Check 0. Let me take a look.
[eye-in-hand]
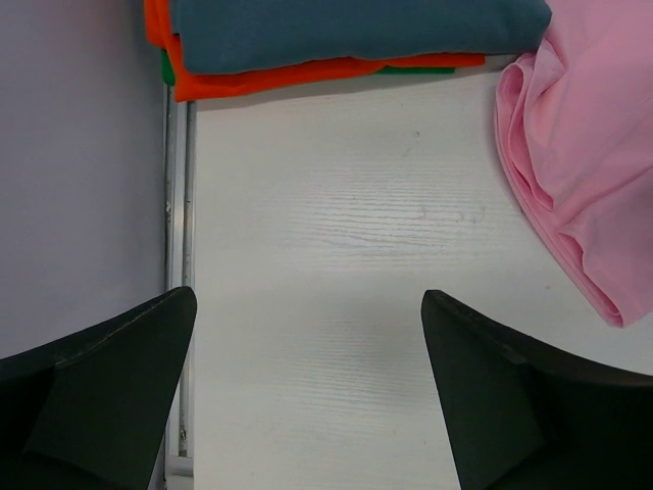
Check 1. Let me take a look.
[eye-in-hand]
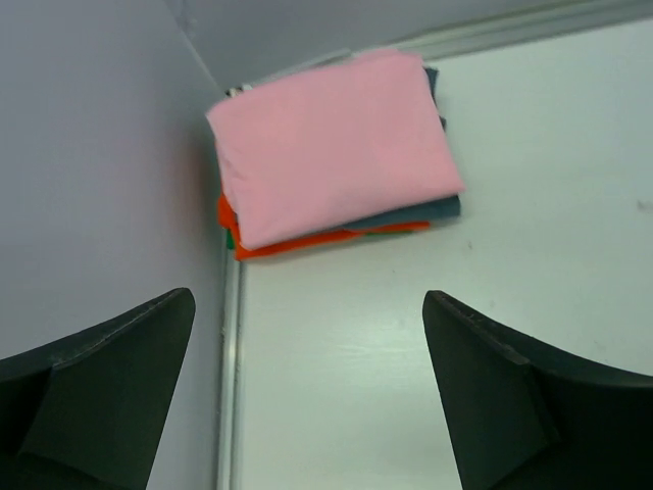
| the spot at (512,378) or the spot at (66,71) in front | the spot at (512,378) |
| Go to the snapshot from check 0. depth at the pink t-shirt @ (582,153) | 30.3 cm |
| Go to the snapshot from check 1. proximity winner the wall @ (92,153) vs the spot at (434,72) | the wall @ (92,153) |
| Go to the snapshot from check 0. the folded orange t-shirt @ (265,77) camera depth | 31.2 cm |
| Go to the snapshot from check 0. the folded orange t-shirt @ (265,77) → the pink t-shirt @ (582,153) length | 25.2 cm |
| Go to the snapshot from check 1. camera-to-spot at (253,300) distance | 52.2 cm |
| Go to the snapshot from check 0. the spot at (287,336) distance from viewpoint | 34.3 cm |
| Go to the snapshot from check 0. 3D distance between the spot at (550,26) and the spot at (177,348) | 33.8 cm |
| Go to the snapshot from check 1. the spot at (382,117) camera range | 44.1 cm |
